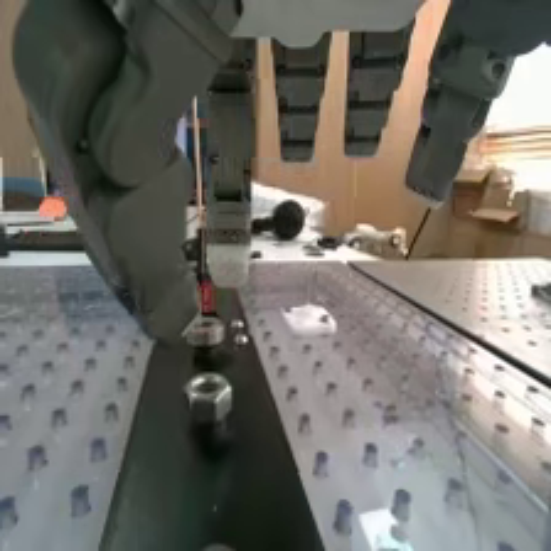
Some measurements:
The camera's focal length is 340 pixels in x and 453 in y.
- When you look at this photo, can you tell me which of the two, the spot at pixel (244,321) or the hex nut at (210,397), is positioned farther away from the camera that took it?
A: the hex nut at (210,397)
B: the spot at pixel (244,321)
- B
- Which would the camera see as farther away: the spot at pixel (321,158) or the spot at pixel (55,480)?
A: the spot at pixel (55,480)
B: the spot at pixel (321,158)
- B
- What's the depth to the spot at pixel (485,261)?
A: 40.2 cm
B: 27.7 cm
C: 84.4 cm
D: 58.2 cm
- D
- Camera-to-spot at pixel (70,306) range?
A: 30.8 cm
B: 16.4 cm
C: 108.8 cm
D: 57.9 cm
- A
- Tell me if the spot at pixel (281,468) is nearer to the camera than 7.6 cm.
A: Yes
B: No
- B
